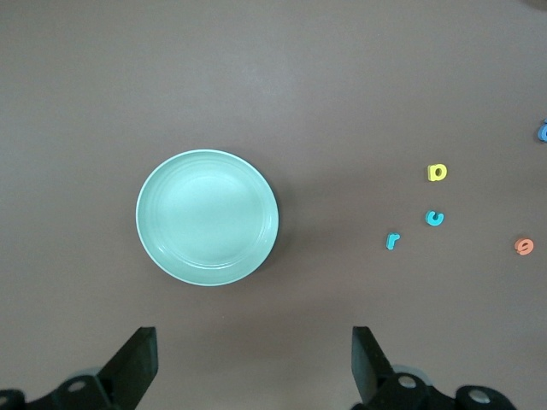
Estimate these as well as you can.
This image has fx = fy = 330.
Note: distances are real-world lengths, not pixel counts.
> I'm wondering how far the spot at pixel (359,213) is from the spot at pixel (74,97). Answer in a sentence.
The Euclidean distance from the spot at pixel (74,97) to the spot at pixel (359,213) measures 42.9cm.
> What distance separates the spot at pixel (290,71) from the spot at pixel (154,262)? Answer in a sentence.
As the crow flies, the spot at pixel (290,71) to the spot at pixel (154,262) is 33.9cm.
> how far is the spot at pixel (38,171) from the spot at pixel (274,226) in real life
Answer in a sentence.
Measured in 3D, the distance from the spot at pixel (274,226) to the spot at pixel (38,171) is 34.0cm.
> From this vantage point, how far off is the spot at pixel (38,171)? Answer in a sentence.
From the viewpoint of this photo, the spot at pixel (38,171) is 45.9cm away.
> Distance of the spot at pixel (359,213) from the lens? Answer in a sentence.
The distance from the camera to the spot at pixel (359,213) is 49.8cm.
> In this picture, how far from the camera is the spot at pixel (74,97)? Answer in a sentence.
The distance between the lens and the spot at pixel (74,97) is 44.1cm.
